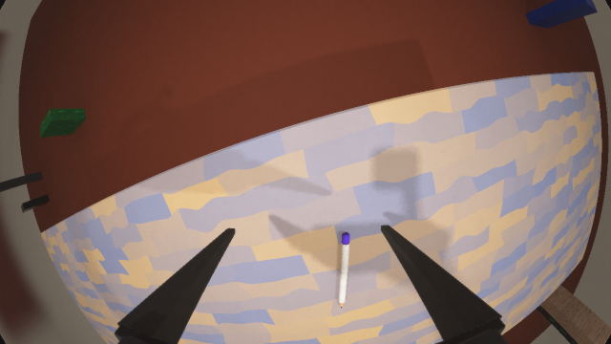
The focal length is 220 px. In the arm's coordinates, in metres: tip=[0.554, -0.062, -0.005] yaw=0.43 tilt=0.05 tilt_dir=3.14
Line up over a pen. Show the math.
Pen: pixel (344, 268)
Spot straight below the gripper: (310, 204)
Offset right in the picture ≈ 0.033 m
Offset up in the picture ≈ -0.065 m
Picture right, in the arm's axes = (cos(yaw), sin(yaw)) = (cos(0.43), sin(0.43)) = (0.909, 0.417)
Picture up, in the arm's axes = (-sin(yaw), cos(yaw)) = (-0.417, 0.909)
Move = offset right × picture right + offset up × picture up = 0.033 × (0.909, 0.417) + (-0.065) × (-0.417, 0.909) = (0.057, -0.045) m
Goal = tip + move = (0.554, -0.062) + (0.057, -0.045) = (0.611, -0.107) m
Length of the move = √(0.057² + (-0.045)²) = 0.073 m
Lined up already (within 0.02 m)? 0.073 ≥ 0.02, so no
